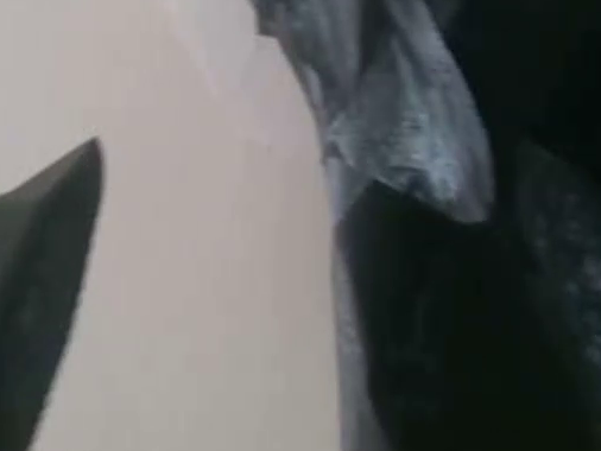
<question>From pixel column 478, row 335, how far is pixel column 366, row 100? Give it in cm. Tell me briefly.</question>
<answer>Estimated: 4.6 cm.</answer>
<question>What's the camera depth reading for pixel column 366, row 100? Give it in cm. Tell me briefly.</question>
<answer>Close to 13.3 cm.</answer>
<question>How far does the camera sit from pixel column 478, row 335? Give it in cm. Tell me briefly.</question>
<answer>Depth: 13.1 cm.</answer>
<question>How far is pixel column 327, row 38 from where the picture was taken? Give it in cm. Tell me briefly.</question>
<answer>Estimated at 13.3 cm.</answer>
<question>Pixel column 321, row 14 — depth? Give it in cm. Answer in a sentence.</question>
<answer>The depth is 13.2 cm.</answer>
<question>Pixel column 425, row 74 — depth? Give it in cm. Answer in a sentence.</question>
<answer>I'd say 12.3 cm.</answer>
